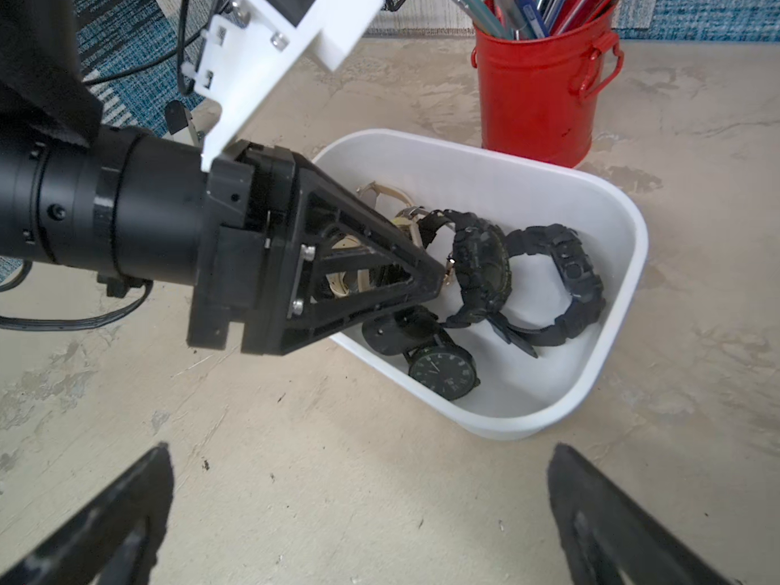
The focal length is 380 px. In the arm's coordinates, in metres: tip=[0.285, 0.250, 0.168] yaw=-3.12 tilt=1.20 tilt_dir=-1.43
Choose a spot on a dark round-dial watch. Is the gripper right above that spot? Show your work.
Dark round-dial watch: at (441, 369)
Spot straight below the gripper: (445, 553)
Error right in the image ≈ 0.014 m
Error up in the image ≈ 0.081 m
Image right, in the arm's axes = (cos(yaw), sin(yaw)) = (cos(-3.12), sin(-3.12)) = (-1.000, -0.022)
Image up, in the arm's axes = (-sin(yaw), cos(yaw)) = (0.022, -1.000)
Move = error right × image right + error up × image up = 0.014 × (-1.000, -0.022) + 0.081 × (0.022, -1.000) = (-0.012, -0.081) m
Target = tip + move = (0.285, 0.250) + (-0.012, -0.081) = (0.273, 0.169) m
Distance to move = √((-0.012)² + (-0.081)²) = 0.082 m
Lined up (within 0.02 m)? 0.082 ≥ 0.02, so no
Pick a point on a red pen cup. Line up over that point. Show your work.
Red pen cup: at (538, 90)
Spot straight below the gripper: (445, 553)
Error right in the image ≈ 0.114 m
Error up in the image ≈ 0.248 m
Image right, in the arm's axes = (cos(yaw), sin(yaw)) = (cos(-3.12), sin(-3.12)) = (-1.000, -0.022)
Image up, in the arm's axes = (-sin(yaw), cos(yaw)) = (0.022, -1.000)
Move = error right × image right + error up × image up = 0.114 × (-1.000, -0.022) + 0.248 × (0.022, -1.000) = (-0.109, -0.251) m
Target = tip + move = (0.285, 0.250) + (-0.109, -0.251) = (0.176, -0.001) m
Distance to move = √((-0.109)² + (-0.251)²) = 0.274 m
Already lined up (within 0.02 m)? 0.274 ≥ 0.02, so no
